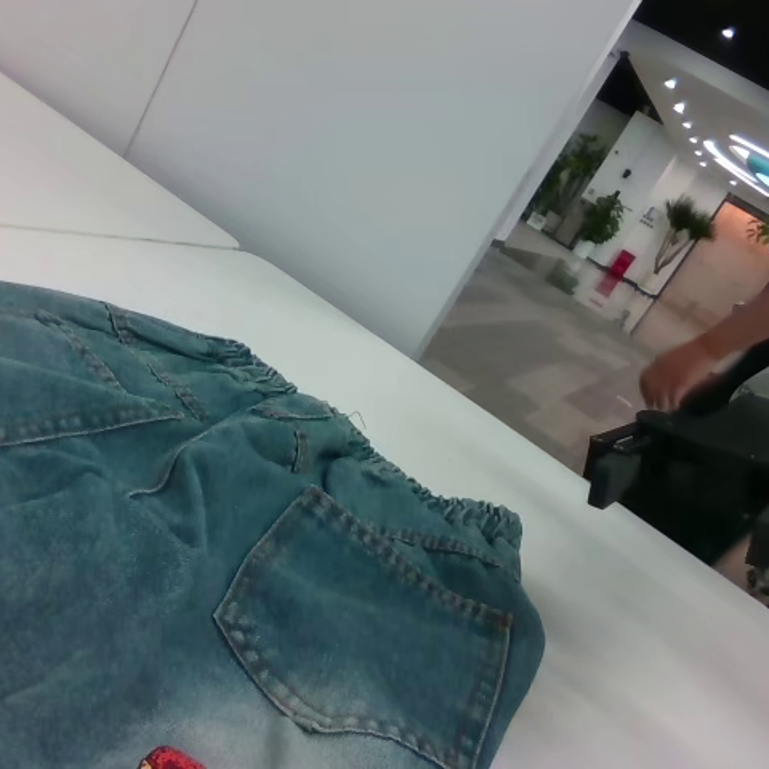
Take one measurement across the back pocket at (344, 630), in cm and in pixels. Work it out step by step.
Actual size ≈ 11.6 cm
Opposite edges: (244, 564), (487, 725)
Apparent size = sqrt((487 - 244)^2 + (725 - 564)^2) = 291 px
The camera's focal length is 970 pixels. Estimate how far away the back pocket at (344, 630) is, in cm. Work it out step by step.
Distance = focal length * actual size / apparent size = 970 * 11.6 / 291 = 38.7 cm
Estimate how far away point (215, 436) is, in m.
0.439
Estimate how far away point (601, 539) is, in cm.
71.6
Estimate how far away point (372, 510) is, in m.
0.509
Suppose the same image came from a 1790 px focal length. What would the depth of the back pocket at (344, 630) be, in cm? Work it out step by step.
Distance = focal length * actual size / apparent size = 1790 * 11.6 / 291 = 71.4 cm
